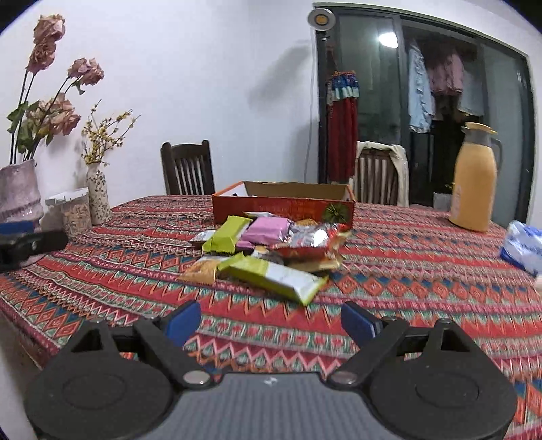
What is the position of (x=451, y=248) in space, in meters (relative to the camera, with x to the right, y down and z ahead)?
(0.375, 0.009, 0.431)

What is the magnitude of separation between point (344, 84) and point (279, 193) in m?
1.13

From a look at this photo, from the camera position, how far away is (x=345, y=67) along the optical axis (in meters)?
1.69

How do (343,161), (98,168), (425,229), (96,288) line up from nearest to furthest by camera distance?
1. (96,288)
2. (425,229)
3. (98,168)
4. (343,161)

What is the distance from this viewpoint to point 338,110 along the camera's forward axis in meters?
1.42

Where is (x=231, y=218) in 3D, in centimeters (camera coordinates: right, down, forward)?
(-7.8, -5.1, 48.4)

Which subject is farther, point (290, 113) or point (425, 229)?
point (290, 113)

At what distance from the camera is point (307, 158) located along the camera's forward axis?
1978 mm

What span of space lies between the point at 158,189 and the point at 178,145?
25.4 cm

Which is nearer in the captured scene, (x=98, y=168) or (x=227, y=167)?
(x=98, y=168)

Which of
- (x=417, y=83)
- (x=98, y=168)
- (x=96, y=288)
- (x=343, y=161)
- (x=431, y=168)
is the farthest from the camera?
(x=431, y=168)

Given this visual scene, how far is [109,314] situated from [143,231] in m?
0.34

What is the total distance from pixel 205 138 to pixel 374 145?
1.11 m

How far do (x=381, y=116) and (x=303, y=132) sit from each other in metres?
0.70

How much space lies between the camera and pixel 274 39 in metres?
1.62

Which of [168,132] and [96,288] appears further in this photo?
[168,132]

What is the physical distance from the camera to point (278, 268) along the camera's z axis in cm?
33.6

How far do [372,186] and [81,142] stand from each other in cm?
167.2

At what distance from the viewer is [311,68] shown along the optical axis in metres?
1.68

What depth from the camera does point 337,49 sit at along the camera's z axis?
1.62m

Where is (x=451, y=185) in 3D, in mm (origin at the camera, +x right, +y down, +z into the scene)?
(2674, -882, 2988)

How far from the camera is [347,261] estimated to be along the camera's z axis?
0.40 metres

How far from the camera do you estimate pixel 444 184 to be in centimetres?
301.3
